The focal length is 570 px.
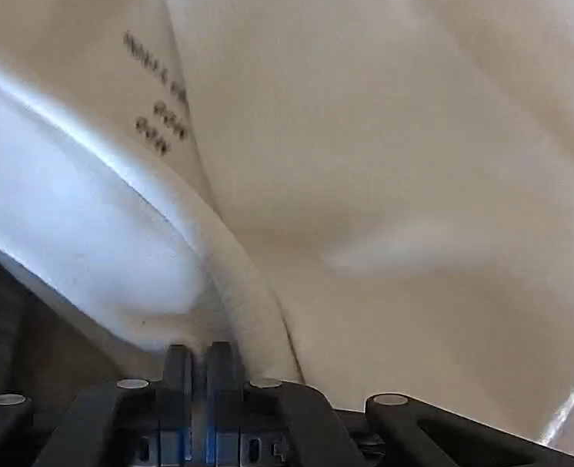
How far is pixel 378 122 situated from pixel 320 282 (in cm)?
5.7

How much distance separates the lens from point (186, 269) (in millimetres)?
142

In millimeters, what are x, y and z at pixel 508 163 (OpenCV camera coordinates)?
(75, -23, 183)

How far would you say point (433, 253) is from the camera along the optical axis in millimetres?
165

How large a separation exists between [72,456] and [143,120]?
10.8 centimetres

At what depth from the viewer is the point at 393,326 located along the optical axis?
0.155 meters

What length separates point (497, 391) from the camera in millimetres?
155

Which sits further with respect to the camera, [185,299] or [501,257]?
[501,257]

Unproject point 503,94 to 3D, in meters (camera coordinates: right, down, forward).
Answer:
(0.084, -0.052, 0.205)

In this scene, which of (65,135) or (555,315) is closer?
(65,135)

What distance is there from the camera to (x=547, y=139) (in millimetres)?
205

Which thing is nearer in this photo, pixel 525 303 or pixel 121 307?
pixel 121 307

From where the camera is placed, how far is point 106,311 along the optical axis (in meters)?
0.142

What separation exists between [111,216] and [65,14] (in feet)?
0.238

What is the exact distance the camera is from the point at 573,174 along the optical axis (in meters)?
0.203

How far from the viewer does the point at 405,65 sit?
7.32 inches

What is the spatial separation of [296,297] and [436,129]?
0.076 m

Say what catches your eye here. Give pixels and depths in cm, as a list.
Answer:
- white sweatshirt (394,56): 18.5 cm
